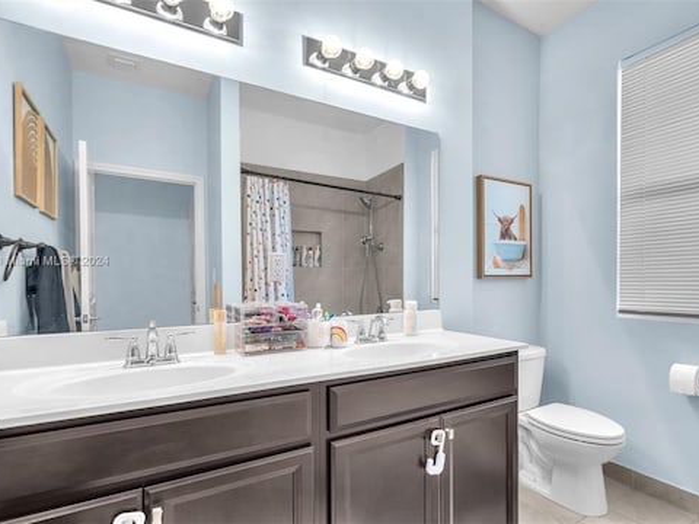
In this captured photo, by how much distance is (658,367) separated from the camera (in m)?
1.93

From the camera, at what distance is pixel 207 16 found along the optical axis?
158 centimetres

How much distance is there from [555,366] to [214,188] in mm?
2208

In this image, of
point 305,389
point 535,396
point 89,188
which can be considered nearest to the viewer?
point 305,389

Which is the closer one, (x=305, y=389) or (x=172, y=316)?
(x=305, y=389)

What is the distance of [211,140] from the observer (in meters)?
1.63

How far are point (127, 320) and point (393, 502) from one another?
3.51 feet

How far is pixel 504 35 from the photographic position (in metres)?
2.43

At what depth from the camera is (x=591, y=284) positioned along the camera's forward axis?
88.4 inches

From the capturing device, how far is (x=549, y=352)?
98.4 inches

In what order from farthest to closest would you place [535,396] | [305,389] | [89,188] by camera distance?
[535,396] > [89,188] > [305,389]

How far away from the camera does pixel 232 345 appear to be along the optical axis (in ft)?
5.18

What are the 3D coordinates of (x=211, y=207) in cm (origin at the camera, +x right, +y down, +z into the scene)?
(-52, -21, 162)

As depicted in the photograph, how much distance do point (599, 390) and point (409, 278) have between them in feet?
4.29

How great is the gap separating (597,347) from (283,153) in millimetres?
2000

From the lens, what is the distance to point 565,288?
7.86ft

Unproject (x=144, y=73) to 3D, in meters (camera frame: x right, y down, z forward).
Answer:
(-0.71, -0.66, 1.52)

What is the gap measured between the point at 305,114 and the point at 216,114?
374 millimetres

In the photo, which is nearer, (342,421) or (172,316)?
(342,421)

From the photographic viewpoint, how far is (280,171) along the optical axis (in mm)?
1769

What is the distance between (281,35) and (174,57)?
45 centimetres

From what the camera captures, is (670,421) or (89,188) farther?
(670,421)

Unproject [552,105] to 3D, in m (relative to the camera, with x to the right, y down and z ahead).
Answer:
(1.29, -0.99, 2.48)
